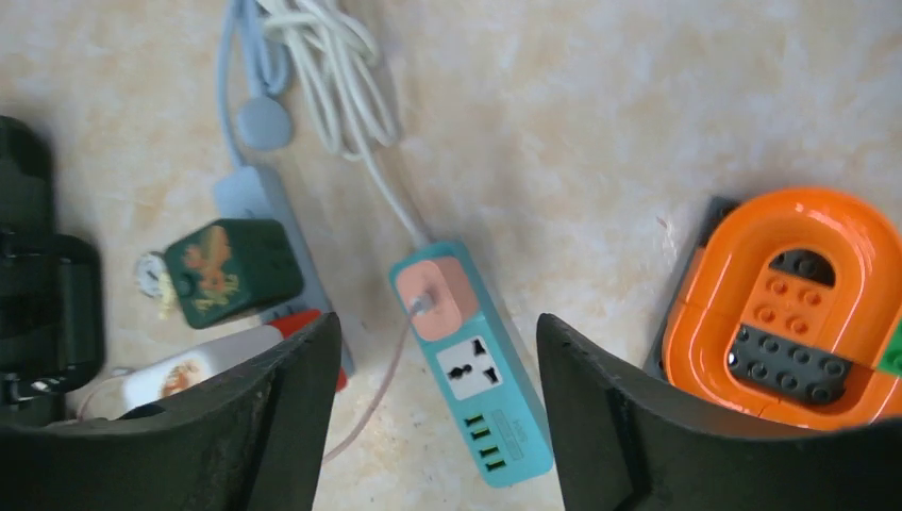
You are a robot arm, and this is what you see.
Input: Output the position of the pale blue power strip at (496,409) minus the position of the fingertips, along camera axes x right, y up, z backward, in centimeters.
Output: [3.2, -7.4, -14.0]
